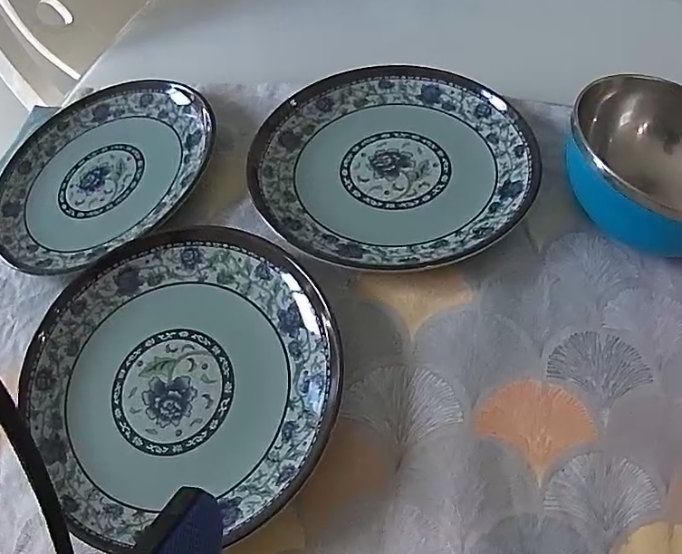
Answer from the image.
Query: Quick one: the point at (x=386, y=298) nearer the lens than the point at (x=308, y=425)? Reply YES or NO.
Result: NO
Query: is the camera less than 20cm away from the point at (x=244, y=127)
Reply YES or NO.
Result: NO
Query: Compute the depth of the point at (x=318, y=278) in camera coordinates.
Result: 30.1cm
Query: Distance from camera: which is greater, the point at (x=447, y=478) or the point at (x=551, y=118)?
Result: The point at (x=551, y=118)
